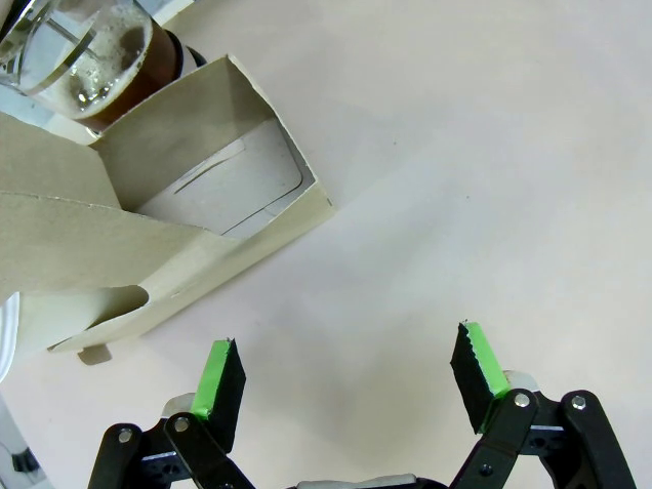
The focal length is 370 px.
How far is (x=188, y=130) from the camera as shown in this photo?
21.6 cm

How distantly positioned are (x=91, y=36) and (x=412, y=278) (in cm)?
24.1

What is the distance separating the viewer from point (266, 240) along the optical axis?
21.3 cm

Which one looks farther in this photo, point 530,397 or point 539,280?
point 539,280

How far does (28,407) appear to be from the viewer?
0.267 m

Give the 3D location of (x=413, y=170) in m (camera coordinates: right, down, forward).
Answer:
(0.060, -0.050, 0.245)

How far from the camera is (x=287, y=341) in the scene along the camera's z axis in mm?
243

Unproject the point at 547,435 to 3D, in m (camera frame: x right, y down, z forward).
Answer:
(0.060, 0.052, 0.079)

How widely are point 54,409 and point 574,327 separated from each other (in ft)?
1.478

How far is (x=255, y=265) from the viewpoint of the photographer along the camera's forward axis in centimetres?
25.1

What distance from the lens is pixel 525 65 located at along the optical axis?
0.242 meters

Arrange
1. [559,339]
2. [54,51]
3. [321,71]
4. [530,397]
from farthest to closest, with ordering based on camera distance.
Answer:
1. [321,71]
2. [559,339]
3. [54,51]
4. [530,397]

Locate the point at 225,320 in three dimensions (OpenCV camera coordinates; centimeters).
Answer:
(-7.1, 5.3, 25.0)

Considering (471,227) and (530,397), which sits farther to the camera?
(471,227)

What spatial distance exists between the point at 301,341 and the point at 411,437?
102 millimetres

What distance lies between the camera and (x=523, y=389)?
8.8 cm

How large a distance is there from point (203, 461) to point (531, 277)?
0.232 metres

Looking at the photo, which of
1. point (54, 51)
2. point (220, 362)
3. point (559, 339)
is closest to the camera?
point (220, 362)

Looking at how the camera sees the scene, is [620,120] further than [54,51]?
Yes

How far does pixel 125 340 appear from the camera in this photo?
25.8 cm

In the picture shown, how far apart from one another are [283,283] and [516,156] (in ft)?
0.615

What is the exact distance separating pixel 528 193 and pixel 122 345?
1.073ft

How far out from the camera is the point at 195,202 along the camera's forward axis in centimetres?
26.1
